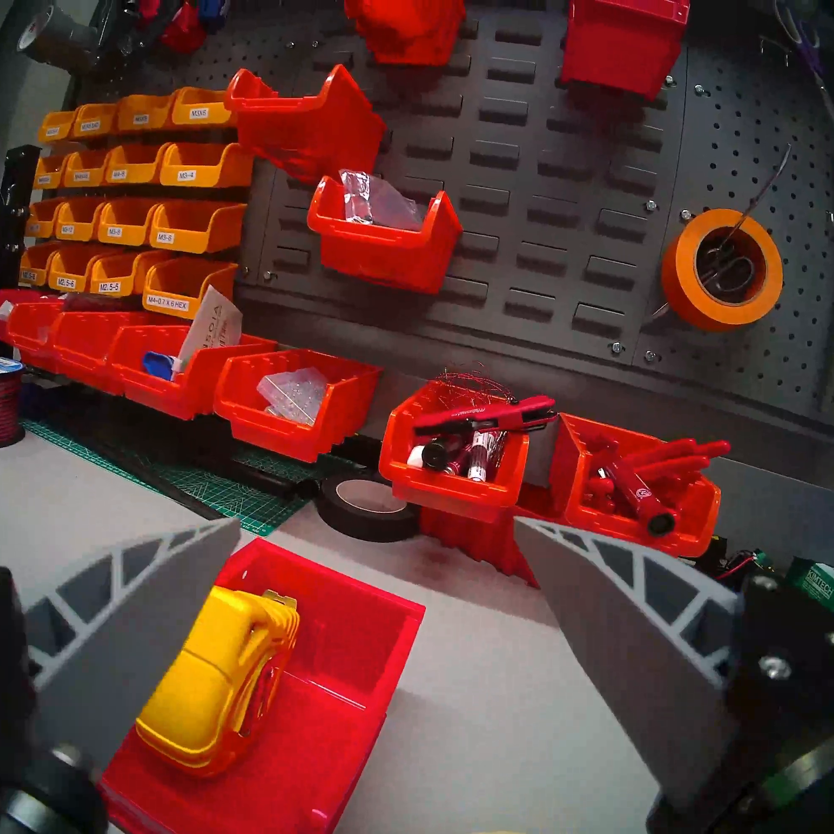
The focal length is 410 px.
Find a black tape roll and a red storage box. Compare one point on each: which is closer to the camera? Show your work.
Black tape roll: at (356, 505), depth ≈ 41.8 cm
Red storage box: at (293, 783), depth ≈ 16.6 cm
Comparison: 16.6 < 41.8
Answer: red storage box
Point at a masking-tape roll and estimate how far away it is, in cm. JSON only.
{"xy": [685, 294], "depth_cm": 33.9}
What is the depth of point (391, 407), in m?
0.471
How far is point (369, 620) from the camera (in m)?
0.211
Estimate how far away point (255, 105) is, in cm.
32.0
